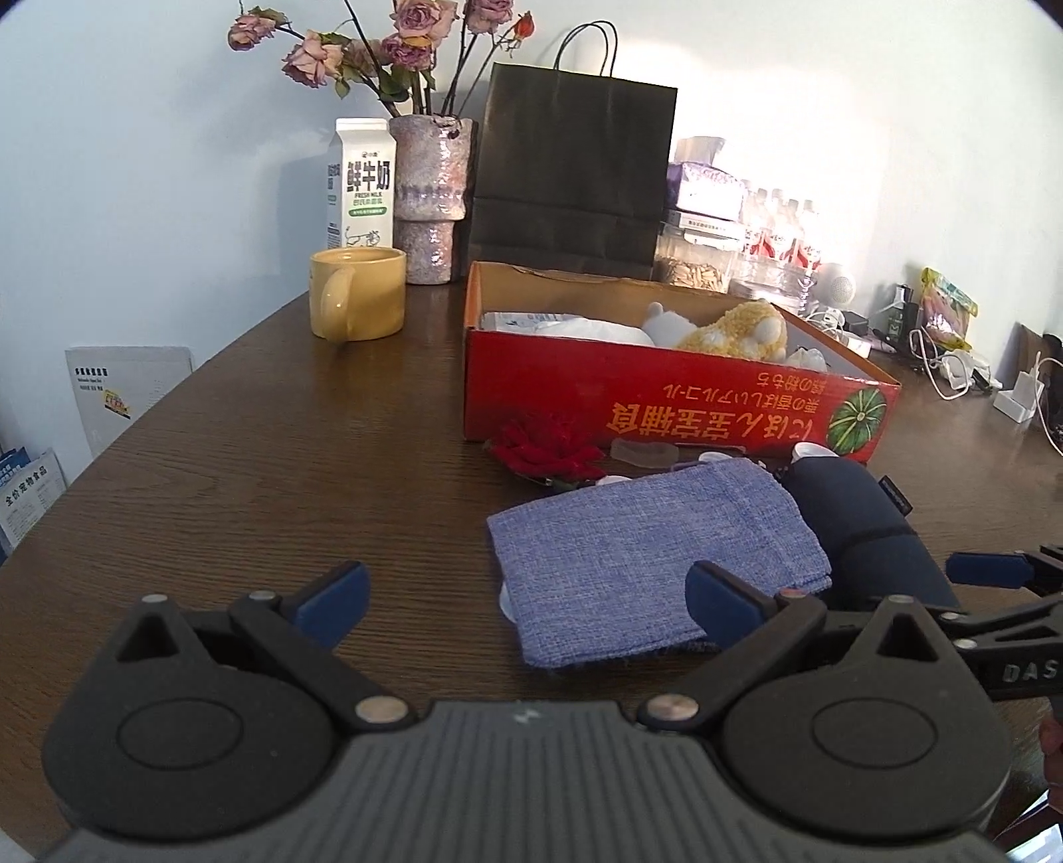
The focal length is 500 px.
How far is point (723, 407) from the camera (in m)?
0.295
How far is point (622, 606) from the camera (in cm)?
17.3
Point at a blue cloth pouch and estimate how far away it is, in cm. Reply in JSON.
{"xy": [596, 564], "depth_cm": 19.1}
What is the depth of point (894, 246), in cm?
70.8
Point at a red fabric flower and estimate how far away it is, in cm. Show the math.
Pixel: (540, 447)
Edge pixels: (491, 441), (603, 455)
Apparent span = √((603 − 491)² + (455 − 441)²) = 113 px
Real span ≈ 5.9 cm
Distance = focal length × real span ÷ apparent span = 500 × 5.9 ÷ 113 = 26.1 cm
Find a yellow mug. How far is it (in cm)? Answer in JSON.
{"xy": [356, 286], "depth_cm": 40.3}
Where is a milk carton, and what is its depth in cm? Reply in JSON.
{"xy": [363, 145], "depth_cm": 50.2}
